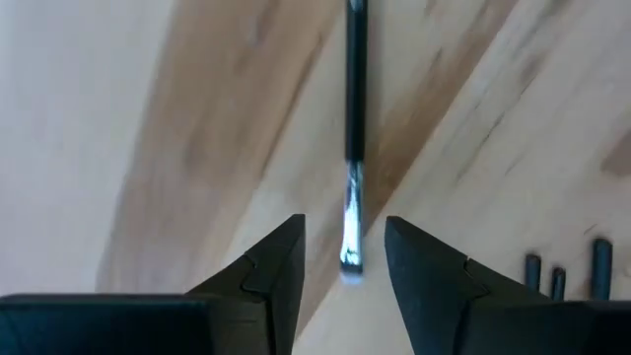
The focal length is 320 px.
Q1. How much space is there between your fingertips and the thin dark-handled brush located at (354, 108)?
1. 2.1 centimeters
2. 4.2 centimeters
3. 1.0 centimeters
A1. 2

